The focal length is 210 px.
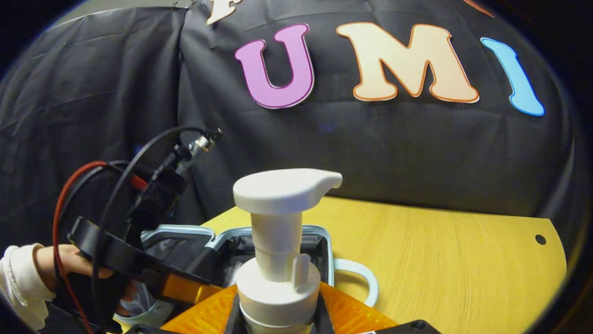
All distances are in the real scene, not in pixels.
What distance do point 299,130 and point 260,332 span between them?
64.1cm

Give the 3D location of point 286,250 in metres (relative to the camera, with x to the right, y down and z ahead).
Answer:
(-0.004, 0.041, 0.083)

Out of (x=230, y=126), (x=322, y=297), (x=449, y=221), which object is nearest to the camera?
(x=322, y=297)

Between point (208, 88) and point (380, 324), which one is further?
point (208, 88)

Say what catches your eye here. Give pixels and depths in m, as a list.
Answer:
- pump bottle (279, 258): 0.083 m

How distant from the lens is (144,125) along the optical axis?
738mm

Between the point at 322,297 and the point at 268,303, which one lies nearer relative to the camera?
the point at 268,303

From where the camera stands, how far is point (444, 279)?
271 mm

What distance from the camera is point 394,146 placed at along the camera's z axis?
1.804 feet

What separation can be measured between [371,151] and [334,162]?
12.8 cm

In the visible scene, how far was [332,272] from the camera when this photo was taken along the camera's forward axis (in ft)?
0.89

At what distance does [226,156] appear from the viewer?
867 mm

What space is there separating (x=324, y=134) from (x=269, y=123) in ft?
0.68

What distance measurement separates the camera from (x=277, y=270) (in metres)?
0.09

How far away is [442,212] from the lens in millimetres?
515

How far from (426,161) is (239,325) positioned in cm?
60.7

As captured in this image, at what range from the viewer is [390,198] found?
1.978 feet

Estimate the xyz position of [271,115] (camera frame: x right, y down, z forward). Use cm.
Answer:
(-8.5, -20.7, 70.7)
